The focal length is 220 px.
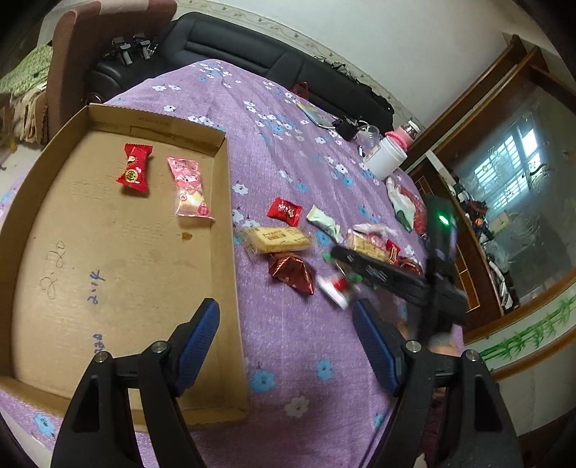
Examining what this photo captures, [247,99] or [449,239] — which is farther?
[247,99]

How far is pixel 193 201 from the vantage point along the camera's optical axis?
7.90 inches

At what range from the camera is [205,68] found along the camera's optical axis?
415 millimetres

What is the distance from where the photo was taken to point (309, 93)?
1.23 metres

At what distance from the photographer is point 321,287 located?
257mm

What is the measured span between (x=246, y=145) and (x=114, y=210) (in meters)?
0.23

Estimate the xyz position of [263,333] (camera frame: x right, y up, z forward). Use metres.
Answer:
(-0.021, -0.084, 0.191)

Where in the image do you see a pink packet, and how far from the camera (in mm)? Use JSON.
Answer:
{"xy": [189, 187], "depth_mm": 204}

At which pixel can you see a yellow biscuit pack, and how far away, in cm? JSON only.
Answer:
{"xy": [277, 239], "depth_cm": 23.4}

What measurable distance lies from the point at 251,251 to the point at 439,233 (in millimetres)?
188

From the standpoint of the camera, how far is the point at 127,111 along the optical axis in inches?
7.10

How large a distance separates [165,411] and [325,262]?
25.7 centimetres

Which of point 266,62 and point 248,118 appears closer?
point 248,118

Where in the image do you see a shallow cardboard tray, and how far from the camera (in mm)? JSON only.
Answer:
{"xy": [223, 223], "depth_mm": 197}

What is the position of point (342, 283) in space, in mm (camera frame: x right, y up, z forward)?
(73, -54, 278)

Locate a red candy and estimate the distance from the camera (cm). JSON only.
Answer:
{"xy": [134, 169], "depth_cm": 17.3}

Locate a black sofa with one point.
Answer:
[251, 47]

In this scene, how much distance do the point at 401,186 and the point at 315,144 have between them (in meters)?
0.34

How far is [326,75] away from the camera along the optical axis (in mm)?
1166

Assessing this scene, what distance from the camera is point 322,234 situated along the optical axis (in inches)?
12.12

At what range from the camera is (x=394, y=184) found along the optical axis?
565 mm

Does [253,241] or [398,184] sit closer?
[253,241]

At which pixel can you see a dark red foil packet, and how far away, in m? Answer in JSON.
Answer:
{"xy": [292, 271], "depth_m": 0.222}
